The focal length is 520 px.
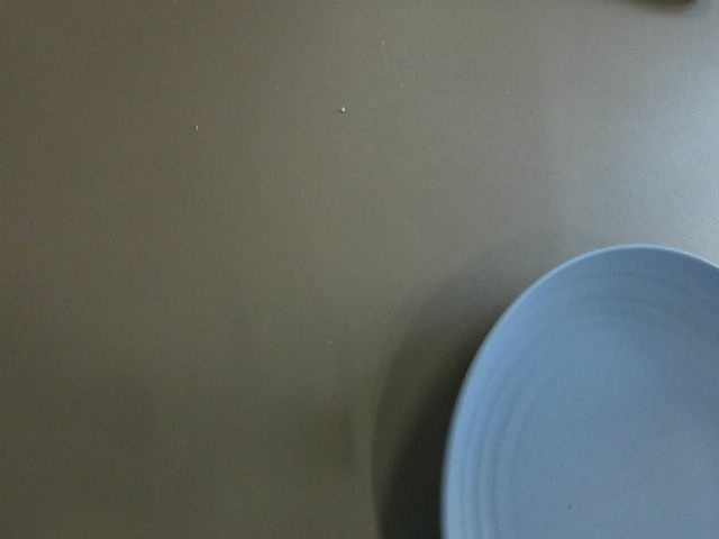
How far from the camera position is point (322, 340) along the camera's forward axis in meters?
0.21

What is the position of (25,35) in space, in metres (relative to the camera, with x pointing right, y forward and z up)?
(-0.132, 0.205, 0.094)

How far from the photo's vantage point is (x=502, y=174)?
0.865 ft

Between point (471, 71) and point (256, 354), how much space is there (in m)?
0.18

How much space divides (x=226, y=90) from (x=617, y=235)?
0.21 meters

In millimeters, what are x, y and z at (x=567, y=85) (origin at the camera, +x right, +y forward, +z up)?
(116, 292, 105)

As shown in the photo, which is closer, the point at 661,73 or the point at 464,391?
the point at 464,391

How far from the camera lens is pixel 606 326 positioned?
0.25 m

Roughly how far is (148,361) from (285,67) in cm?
14.1

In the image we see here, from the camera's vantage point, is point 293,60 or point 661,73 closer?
point 293,60

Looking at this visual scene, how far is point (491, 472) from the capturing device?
21.7 cm

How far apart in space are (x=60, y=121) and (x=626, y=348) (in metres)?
0.27

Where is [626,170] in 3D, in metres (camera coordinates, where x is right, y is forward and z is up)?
(0.149, 0.291, 0.057)

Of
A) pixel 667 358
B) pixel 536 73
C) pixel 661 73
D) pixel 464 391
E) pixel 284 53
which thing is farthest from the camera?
pixel 661 73

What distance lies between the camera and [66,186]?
7.78 inches

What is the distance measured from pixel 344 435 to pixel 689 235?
0.23 metres

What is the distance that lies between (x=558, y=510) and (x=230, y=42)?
25.1cm

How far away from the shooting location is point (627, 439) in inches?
9.69

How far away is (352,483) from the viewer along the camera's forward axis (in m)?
0.20

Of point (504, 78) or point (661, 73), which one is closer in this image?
point (504, 78)

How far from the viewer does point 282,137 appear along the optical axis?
23.0 cm

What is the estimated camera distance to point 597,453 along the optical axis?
239 millimetres

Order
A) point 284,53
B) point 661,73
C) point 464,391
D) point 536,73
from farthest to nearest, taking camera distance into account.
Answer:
point 661,73 > point 536,73 > point 284,53 > point 464,391
